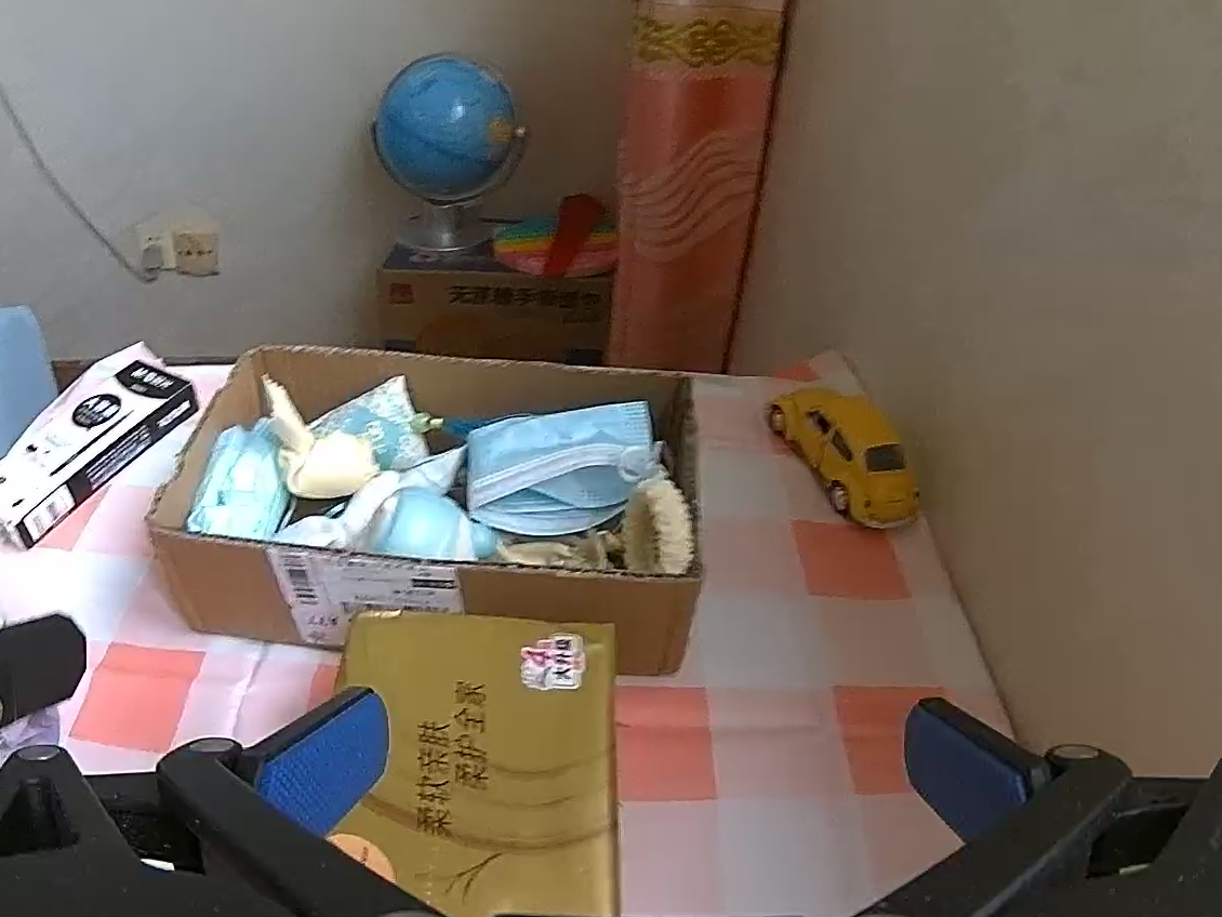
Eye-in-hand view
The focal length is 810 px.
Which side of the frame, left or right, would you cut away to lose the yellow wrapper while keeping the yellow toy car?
left
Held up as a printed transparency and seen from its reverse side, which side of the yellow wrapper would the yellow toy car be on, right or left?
left
